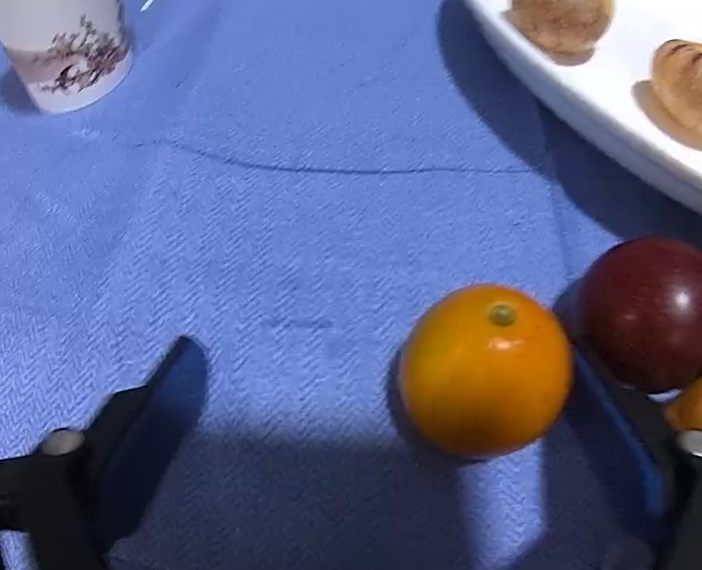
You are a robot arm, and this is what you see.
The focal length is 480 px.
**Question:** What depth would a depth sensor at the camera report for the paper cup at (53,1)? No need to be exact.
**Answer:** 13 centimeters

**Question:** which one closer to camera, the orange fruit at (486,369) or point (442,118)?
**Answer:** the orange fruit at (486,369)

**Question:** How far away from the viewer does point (292,543) sit? No need to be exact.
**Answer:** 10 centimeters

**Question:** Identify the one closer to the camera: point (692,57) or point (601,278).
**Answer:** point (601,278)

**Question:** How far is point (239,566) from me, looking through this camera? No need to be exact.
**Answer:** 10 centimeters

**Question:** What's the 3D distance the paper cup at (53,1) to the orange fruit at (486,369)? No need to be exact.
**Answer:** 18 centimeters

**Question:** camera to point (219,479) distance pls
No need to be exact.
**Answer:** 11 centimeters

**Question:** From where this photo was taken, how far away is point (154,12)? No need to be exact.
**Answer:** 21 centimeters

